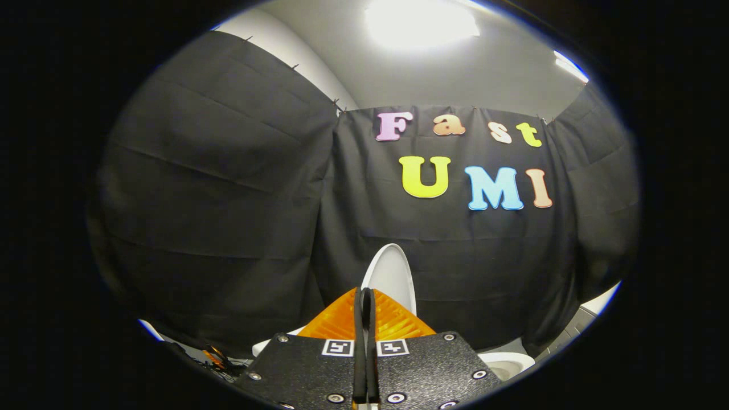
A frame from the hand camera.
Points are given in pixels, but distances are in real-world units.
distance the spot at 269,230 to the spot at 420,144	1.034 meters
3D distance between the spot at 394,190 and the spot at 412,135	0.483 meters
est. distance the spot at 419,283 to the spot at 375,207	0.524 meters
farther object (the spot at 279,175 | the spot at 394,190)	the spot at 394,190
